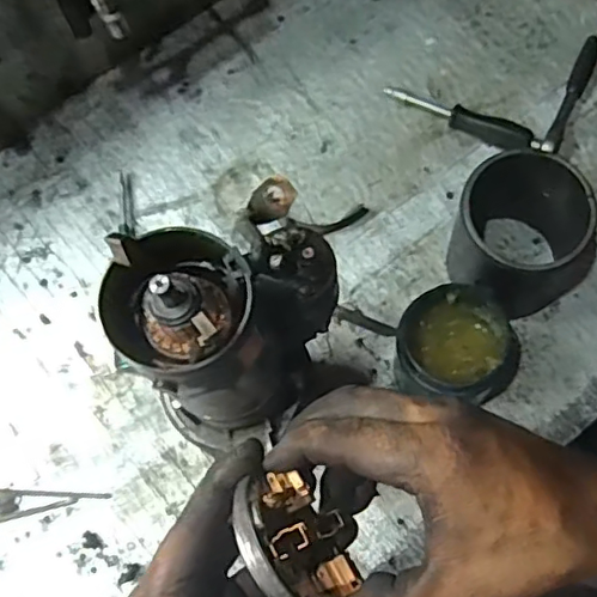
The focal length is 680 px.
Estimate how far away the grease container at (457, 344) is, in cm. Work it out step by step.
Edge pixels: (394, 346), (520, 346)
Real size ≈ 10.7 cm
Apparent size = 520 - 394 = 126 px
Distance = focal length * real size / apparent size = 680 * 10.7 / 126 = 57.7 cm
